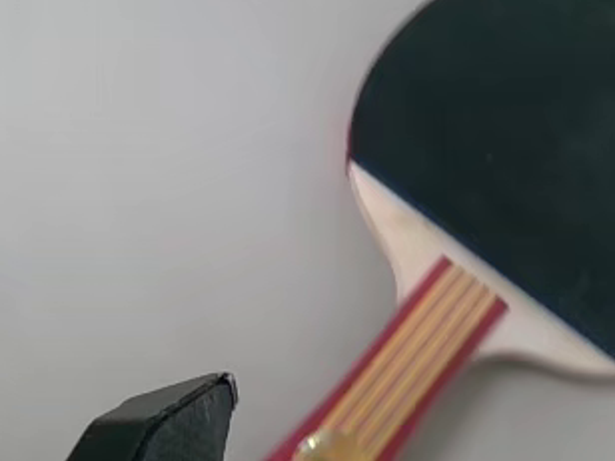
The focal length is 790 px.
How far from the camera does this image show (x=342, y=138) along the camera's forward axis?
0.877 ft

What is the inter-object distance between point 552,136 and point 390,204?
0.06m

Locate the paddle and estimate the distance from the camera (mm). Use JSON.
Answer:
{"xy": [546, 222], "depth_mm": 238}

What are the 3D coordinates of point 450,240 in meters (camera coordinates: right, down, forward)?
(0.043, 0.003, 0.235)

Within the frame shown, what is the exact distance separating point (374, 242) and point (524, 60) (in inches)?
3.15

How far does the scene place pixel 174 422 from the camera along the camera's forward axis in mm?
82

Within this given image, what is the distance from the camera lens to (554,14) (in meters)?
0.27

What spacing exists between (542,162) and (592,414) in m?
0.08

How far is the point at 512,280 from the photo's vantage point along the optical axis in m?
0.23

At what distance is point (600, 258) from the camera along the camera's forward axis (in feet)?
0.77

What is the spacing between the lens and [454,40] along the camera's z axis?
0.877ft

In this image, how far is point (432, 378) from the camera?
20.4cm

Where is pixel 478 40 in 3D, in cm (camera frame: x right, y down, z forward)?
(5.7, -6.3, 26.8)

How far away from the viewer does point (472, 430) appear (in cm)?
22.5
